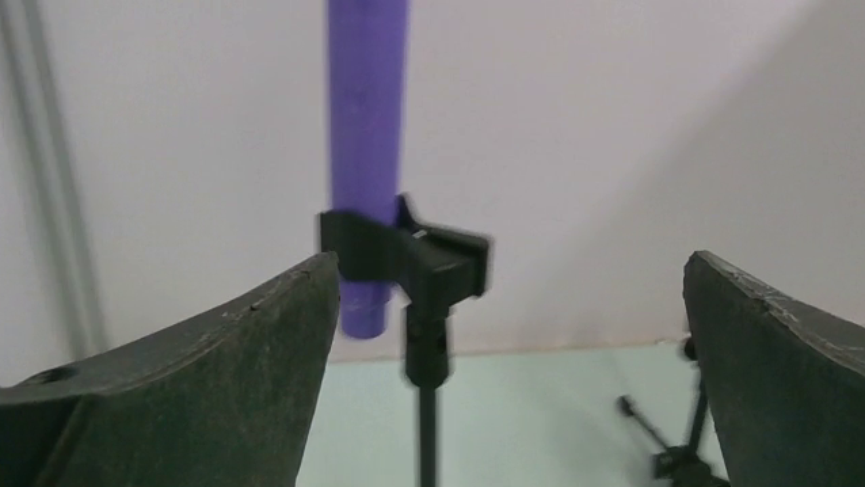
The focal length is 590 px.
What distance lies between the small black tripod stand at (679, 464) and the tips of the gripper? I need it in centimeters. -> I'd put it at 43.5 cm.
